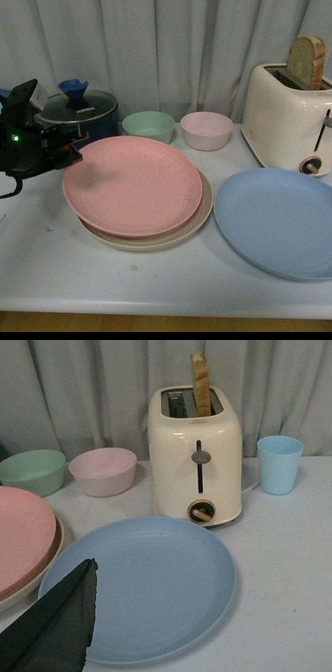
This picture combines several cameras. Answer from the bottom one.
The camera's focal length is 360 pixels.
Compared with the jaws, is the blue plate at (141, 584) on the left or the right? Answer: left
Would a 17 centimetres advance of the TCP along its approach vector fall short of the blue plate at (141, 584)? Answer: yes
